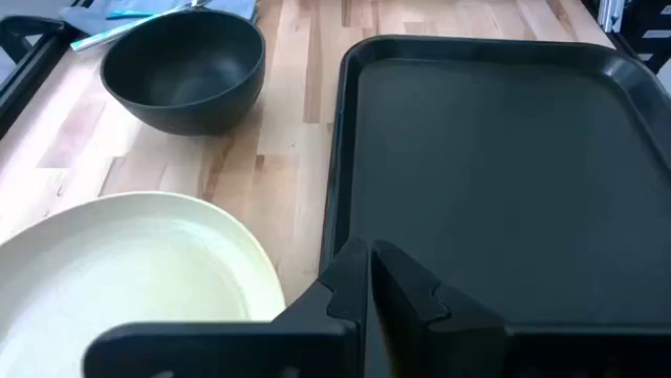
Does the left half of the photo contain more or less of the bowl @ x=185, y=68 than the right half?
More

Assuming grippers parked at each side edge of the image and the closer one picks things up, will the left gripper pick up the bowl @ x=185, y=68?
Yes

